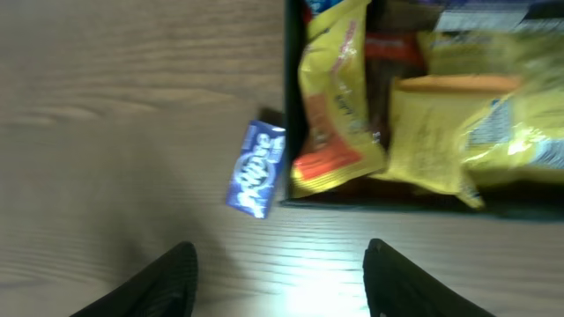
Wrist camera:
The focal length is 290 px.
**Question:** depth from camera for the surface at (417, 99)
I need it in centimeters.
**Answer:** 16.5

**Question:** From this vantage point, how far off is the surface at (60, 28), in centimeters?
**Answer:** 31.4

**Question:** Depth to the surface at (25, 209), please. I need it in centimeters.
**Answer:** 33.0

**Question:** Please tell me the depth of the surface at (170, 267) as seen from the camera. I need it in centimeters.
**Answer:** 7.4

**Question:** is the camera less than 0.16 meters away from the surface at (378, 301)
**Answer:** Yes.

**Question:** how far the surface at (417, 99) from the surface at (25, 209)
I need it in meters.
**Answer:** 0.421

